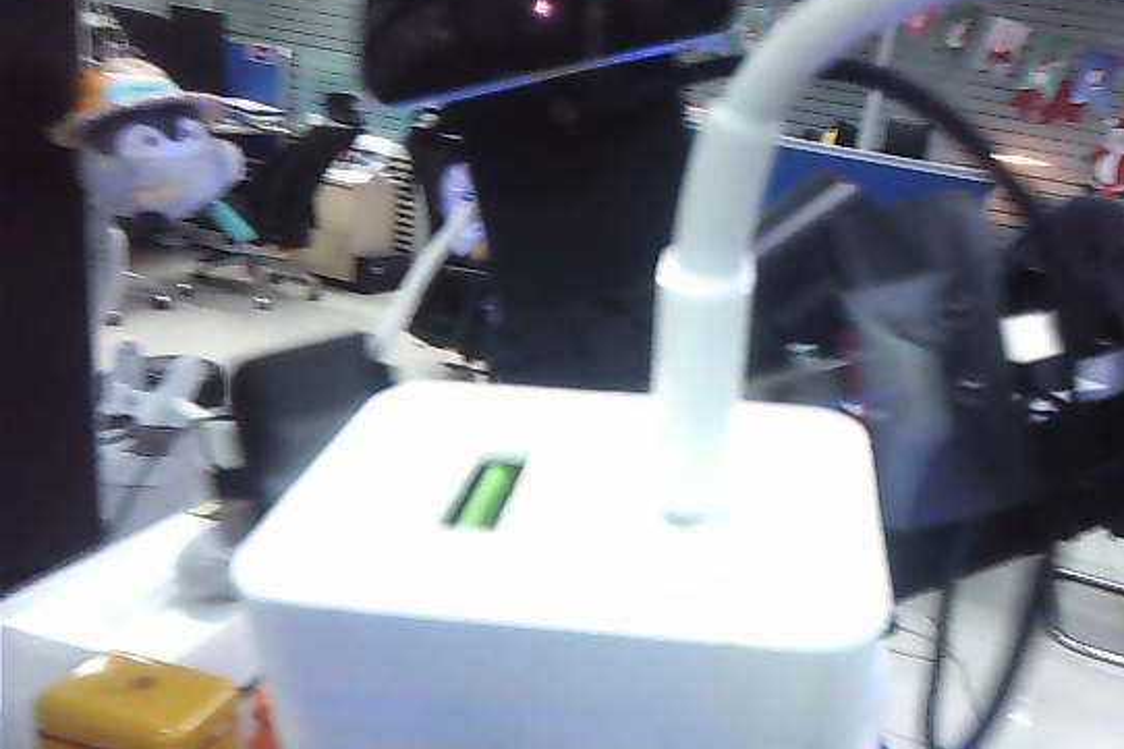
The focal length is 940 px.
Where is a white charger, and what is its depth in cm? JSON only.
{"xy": [571, 673], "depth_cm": 6.3}
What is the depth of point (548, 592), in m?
0.061
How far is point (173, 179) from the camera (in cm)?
42.4
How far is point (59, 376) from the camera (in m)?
0.459
